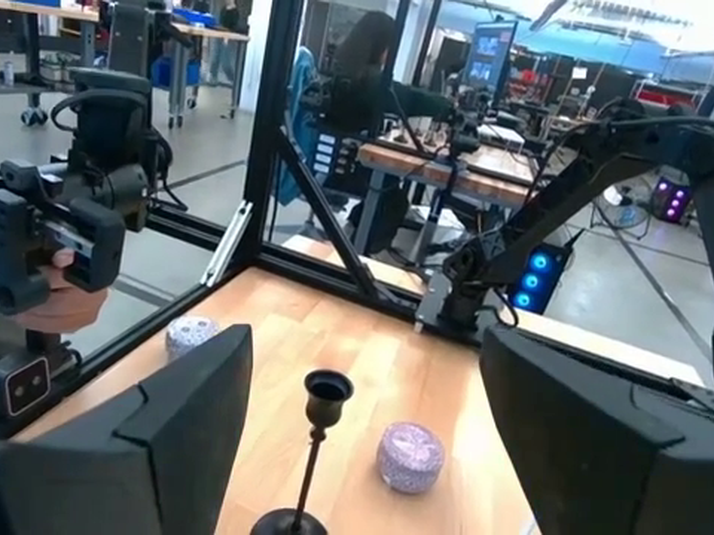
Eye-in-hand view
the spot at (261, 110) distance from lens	0.71 meters
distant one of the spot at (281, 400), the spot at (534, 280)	the spot at (534, 280)
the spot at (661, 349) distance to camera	2.86 meters
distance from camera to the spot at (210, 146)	4.46 meters
